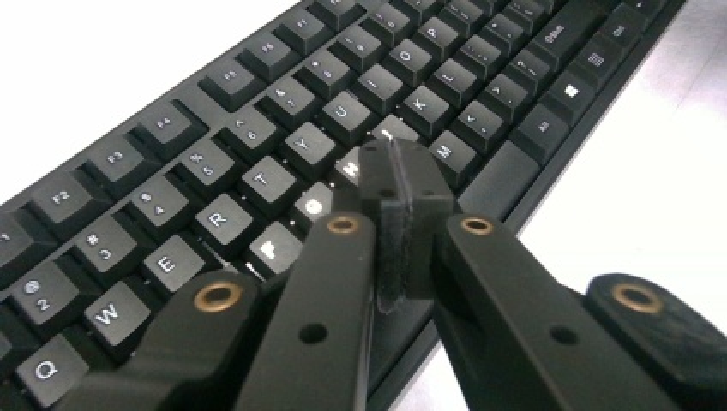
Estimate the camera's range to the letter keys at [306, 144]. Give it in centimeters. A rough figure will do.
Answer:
Approximately 13cm.
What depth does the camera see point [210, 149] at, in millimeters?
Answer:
Approximately 123mm.
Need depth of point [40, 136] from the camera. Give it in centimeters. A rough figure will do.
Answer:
Approximately 14cm.
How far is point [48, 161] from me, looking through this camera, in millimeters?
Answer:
Approximately 139mm.
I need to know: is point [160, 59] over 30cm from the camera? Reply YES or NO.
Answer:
NO.
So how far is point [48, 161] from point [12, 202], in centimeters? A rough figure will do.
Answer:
Approximately 3cm.
